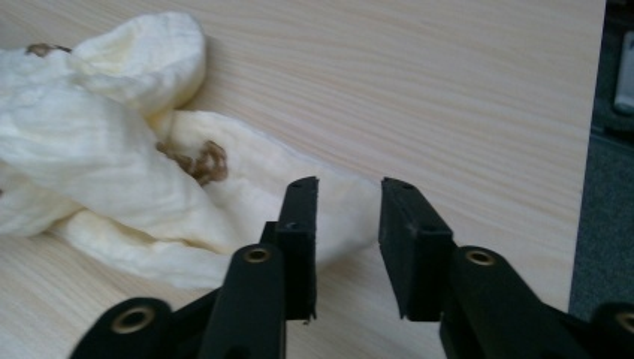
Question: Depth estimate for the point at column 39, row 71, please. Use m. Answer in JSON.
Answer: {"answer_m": 0.18}

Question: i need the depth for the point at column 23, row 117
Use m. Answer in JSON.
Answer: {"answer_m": 0.13}

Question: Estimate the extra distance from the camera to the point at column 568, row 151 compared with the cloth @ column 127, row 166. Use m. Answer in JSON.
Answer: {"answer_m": 0.05}

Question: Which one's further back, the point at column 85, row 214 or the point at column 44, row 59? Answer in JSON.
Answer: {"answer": "point at column 44, row 59"}

